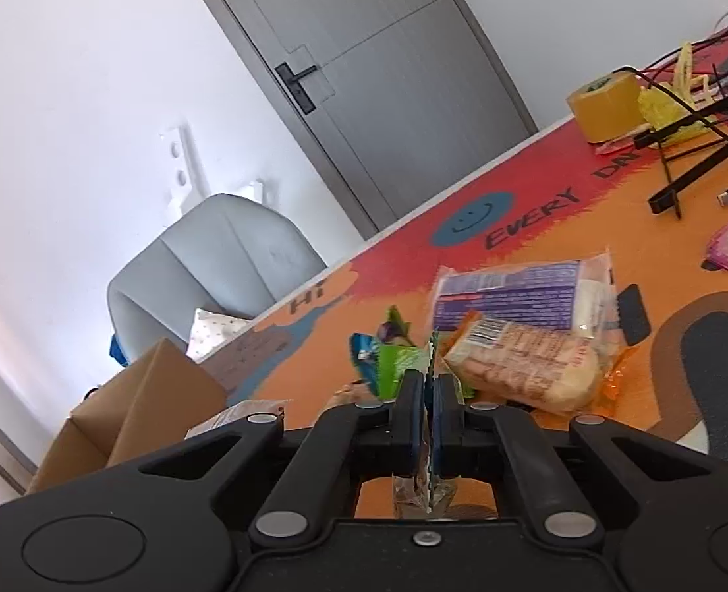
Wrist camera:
* **the point at 103,42 depth:** 162.4 cm
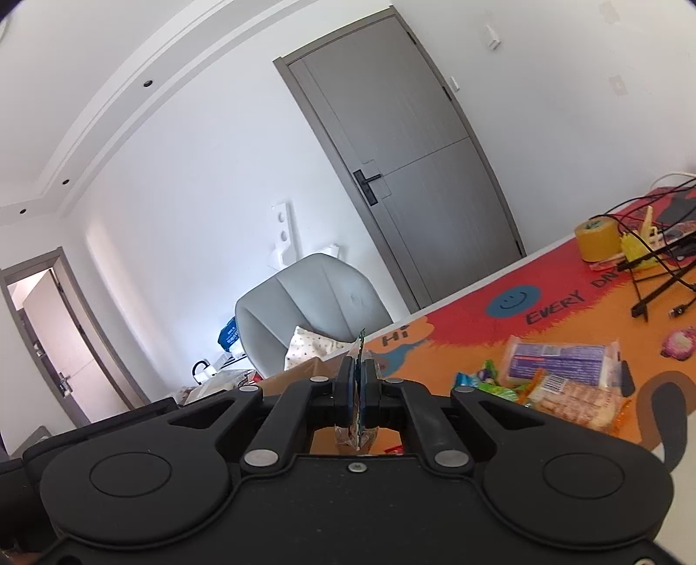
* **the point at 332,186 depth:** 186.3 cm
